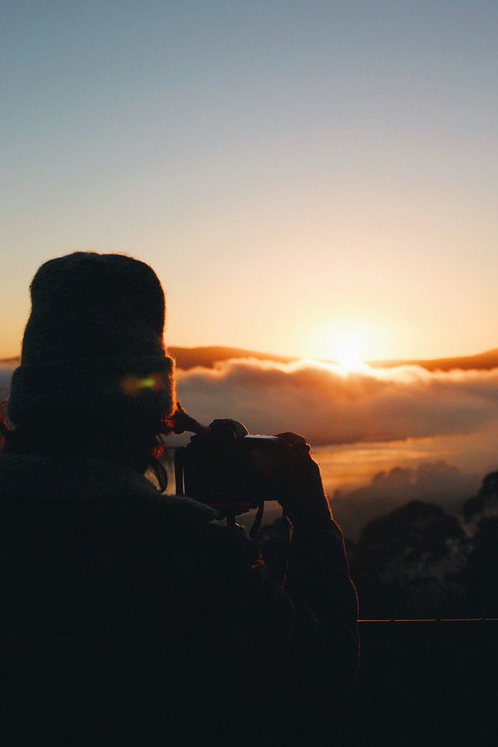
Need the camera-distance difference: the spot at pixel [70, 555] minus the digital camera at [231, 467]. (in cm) -27
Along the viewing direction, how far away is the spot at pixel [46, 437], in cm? 105
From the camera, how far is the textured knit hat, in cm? 105
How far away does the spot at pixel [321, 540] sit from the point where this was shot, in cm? 114
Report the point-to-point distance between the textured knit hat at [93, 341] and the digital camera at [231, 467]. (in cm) 31
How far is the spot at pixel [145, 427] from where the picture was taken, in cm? 108
